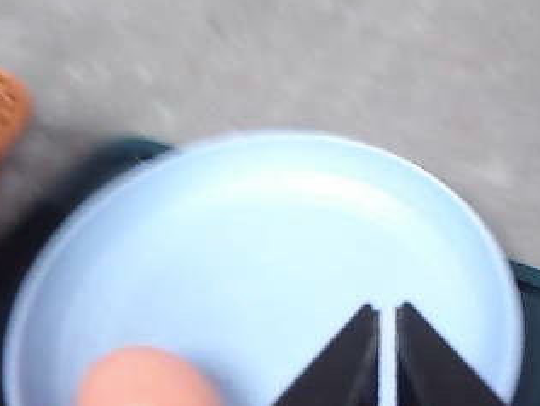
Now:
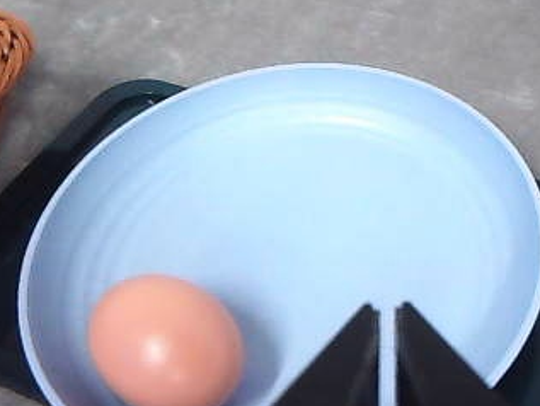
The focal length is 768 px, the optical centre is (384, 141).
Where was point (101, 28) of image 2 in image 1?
[93, 81]
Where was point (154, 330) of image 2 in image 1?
[140, 403]
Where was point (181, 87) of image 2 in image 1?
[169, 147]
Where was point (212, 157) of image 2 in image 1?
[199, 223]
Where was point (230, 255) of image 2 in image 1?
[213, 323]
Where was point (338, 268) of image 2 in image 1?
[316, 342]
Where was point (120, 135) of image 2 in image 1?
[111, 200]
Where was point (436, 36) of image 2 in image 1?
[419, 106]
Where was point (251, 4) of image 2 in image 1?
[241, 63]
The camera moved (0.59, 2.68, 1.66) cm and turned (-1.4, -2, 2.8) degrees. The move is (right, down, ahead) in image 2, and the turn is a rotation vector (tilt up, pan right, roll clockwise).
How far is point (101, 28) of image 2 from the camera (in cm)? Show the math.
In image 1: (93, 81)
Lens distortion: small
With the camera's turn undone = (93, 81) rotated by (1.4, 2, -2.8) degrees = (120, 76)
Parallax in y = 76 - 28 = 48 px
Pixels from centre = 76 - 141 = -65 px
Depth = (focal length · move down - pixels from centre · move ahead) / parallax = (768 · 2.68 - (-65) · 1.66) / 48 = (2058.24 - (-107.9)) / 48 = 2166.14 / 48 = 45.1 cm
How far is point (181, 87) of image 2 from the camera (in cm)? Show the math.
In image 1: (169, 147)
Lens distortion: small
With the camera's turn undone = (169, 147) rotated by (1.4, 2, -2.8) degrees = (198, 138)
Parallax in y = 138 - 87 = 51 px
Pixels from centre = 138 - 141 = -3 px
Depth = (focal length · move down - pixels from centre · move ahead) / parallax = (768 · 2.68 - (-3) · 1.66) / 51 = (2058.24 - (-4.98)) / 51 = 2063.22 / 51 = 40.5 cm
